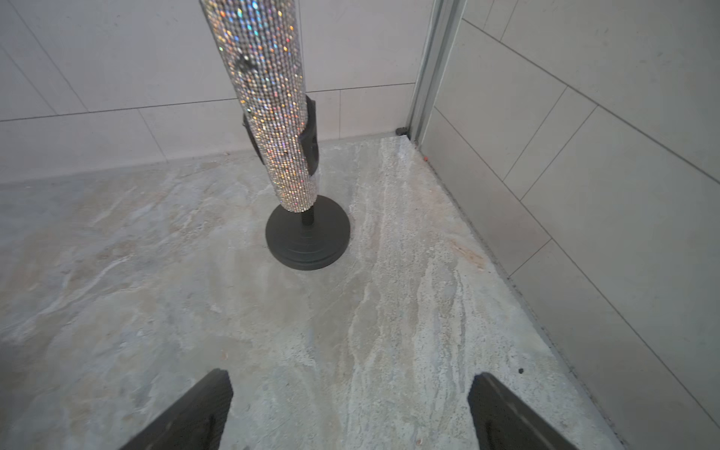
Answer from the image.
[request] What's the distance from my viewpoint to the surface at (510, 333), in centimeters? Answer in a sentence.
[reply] The distance between the lens and the surface at (510, 333) is 28.3 cm.
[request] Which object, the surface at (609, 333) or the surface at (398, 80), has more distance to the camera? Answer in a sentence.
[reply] Between the surface at (609, 333) and the surface at (398, 80), the one lying at greater depth is the surface at (398, 80).
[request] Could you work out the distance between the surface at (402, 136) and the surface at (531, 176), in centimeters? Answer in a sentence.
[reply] From the surface at (402, 136) to the surface at (531, 176) it is 24.3 cm.
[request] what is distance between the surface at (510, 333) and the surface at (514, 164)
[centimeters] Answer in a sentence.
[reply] Between the surface at (510, 333) and the surface at (514, 164), the distance is 20.6 cm.
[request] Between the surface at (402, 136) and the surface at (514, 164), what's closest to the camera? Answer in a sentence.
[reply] Comparing the surface at (402, 136) and the surface at (514, 164), the smaller distance from the camera belongs to the surface at (514, 164).
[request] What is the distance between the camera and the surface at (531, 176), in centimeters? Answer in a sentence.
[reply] The distance between the lens and the surface at (531, 176) is 32.1 cm.
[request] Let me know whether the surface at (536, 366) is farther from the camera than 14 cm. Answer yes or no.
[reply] yes
